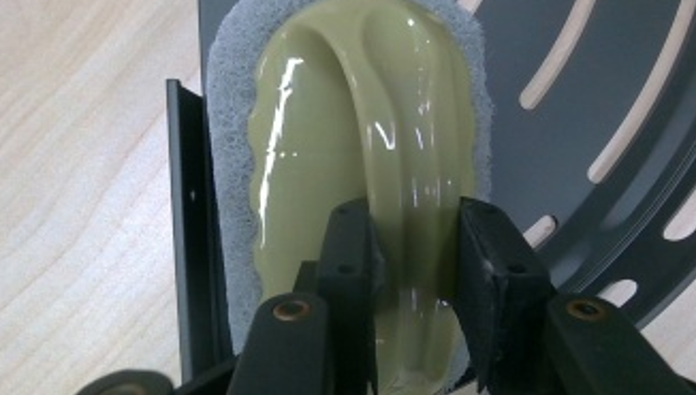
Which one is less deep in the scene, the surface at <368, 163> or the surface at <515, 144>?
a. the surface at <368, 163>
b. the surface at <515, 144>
a. the surface at <368, 163>
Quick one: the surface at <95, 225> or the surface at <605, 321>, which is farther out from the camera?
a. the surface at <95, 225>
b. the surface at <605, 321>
a. the surface at <95, 225>
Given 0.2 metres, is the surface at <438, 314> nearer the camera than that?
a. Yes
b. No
a. Yes
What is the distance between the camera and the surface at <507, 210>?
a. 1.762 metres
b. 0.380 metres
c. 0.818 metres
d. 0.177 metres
d. 0.177 metres
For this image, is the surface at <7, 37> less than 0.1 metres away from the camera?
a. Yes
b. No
b. No
